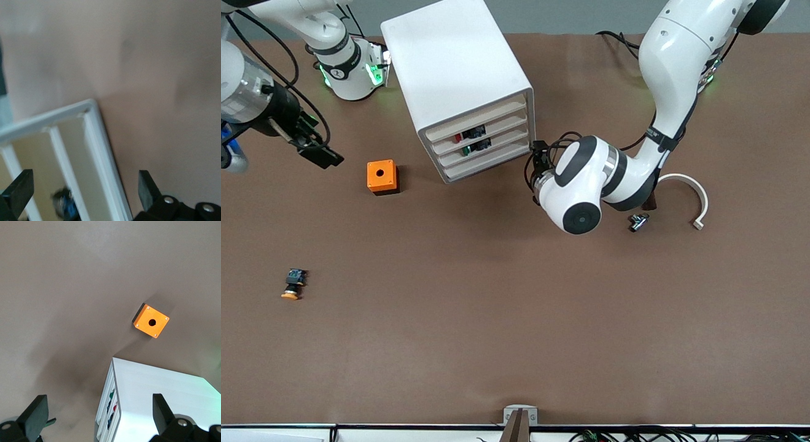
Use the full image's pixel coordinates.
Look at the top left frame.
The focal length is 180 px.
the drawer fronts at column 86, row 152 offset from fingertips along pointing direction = 6.8 inches
